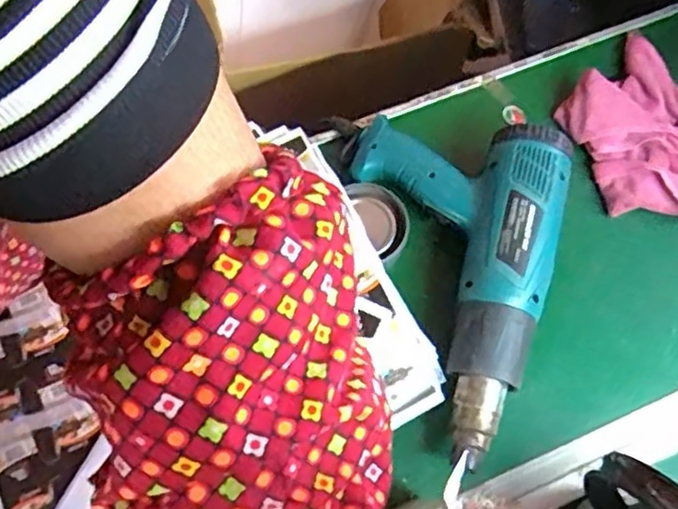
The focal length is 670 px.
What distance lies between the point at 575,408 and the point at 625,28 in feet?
1.287

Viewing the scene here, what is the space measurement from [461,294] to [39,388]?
0.337 metres

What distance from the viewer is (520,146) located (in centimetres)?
54.1

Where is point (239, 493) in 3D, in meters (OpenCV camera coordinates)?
(-0.034, 0.081, 0.228)

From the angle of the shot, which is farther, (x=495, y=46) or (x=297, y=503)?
(x=495, y=46)

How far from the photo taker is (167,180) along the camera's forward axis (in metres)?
0.208

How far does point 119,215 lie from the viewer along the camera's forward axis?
207 millimetres

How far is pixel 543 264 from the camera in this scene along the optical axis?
20.65 inches

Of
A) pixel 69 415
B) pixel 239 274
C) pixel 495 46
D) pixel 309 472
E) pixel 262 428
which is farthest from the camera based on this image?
pixel 495 46

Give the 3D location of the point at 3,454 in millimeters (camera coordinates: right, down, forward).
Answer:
(-252, 150, 508)

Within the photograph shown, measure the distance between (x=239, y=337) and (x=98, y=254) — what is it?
0.171 ft

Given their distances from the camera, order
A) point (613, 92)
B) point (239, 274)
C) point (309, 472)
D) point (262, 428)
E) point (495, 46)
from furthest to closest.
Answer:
1. point (495, 46)
2. point (613, 92)
3. point (309, 472)
4. point (262, 428)
5. point (239, 274)

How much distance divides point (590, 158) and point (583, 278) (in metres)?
0.113

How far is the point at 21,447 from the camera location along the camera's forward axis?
0.510 m

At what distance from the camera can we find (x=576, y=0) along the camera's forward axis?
0.866m

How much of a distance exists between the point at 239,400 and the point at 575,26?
2.838ft

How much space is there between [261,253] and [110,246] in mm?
48

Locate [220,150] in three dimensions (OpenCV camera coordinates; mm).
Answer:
(-38, -34, 217)

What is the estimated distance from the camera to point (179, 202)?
0.209 meters

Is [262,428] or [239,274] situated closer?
[239,274]

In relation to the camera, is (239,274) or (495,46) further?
(495,46)

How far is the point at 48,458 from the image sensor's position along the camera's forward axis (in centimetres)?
50.7

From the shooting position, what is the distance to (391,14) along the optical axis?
1240 mm
